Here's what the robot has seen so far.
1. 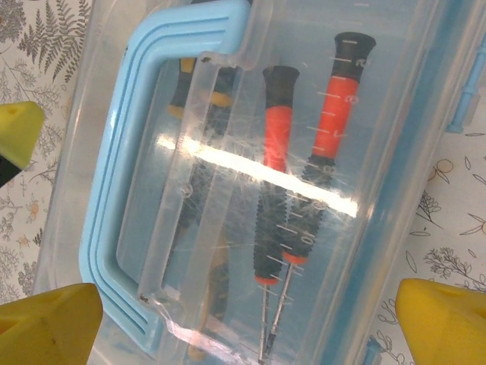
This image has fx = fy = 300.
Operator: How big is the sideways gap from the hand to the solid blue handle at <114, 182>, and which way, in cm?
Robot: 5.7cm left
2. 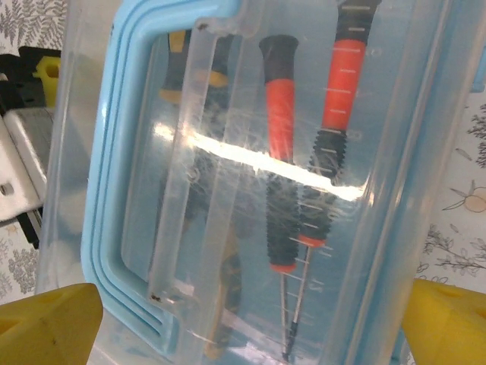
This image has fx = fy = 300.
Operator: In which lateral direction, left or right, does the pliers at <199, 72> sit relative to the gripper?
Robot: left
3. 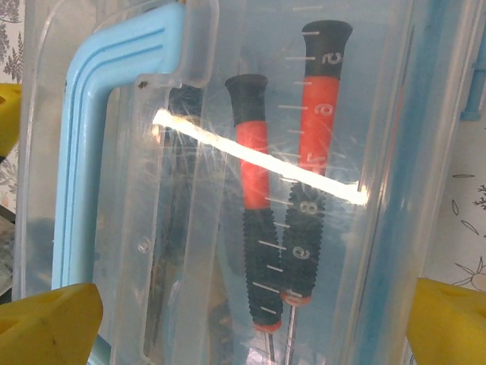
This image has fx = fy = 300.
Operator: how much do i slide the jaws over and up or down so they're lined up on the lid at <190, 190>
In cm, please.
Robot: 2.4cm left, 1.6cm up
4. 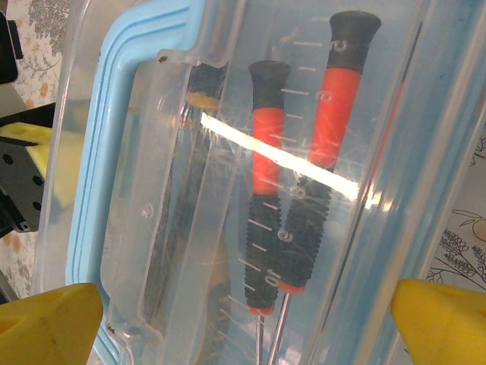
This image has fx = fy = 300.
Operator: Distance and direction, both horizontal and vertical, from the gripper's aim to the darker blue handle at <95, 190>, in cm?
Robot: 6.3cm left, 1.7cm up
